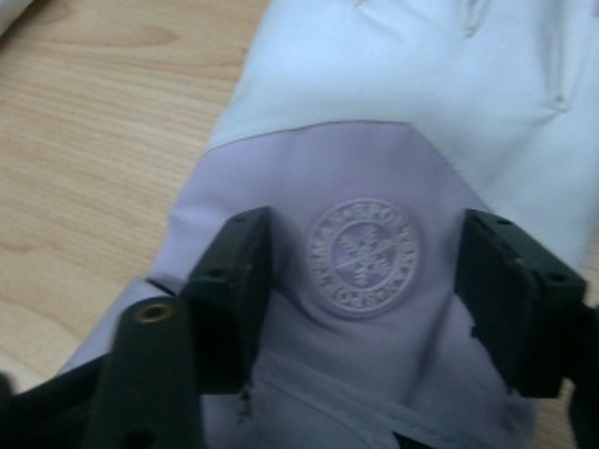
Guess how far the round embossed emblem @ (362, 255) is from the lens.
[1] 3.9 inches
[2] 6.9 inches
1

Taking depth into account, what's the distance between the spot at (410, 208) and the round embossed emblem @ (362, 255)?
0.7 inches.

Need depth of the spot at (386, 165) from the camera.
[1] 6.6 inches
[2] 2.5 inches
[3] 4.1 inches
3

